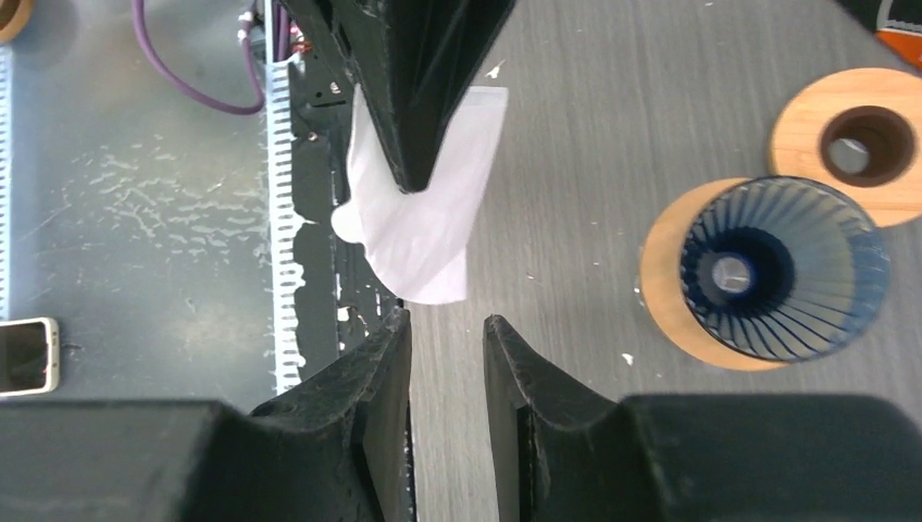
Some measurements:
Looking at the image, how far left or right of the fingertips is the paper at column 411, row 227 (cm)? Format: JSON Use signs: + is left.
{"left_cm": 1.5}

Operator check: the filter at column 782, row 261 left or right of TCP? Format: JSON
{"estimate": "right"}

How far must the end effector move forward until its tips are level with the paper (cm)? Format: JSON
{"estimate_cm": 5.6}

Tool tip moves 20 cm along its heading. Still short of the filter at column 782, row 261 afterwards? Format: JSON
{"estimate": false}

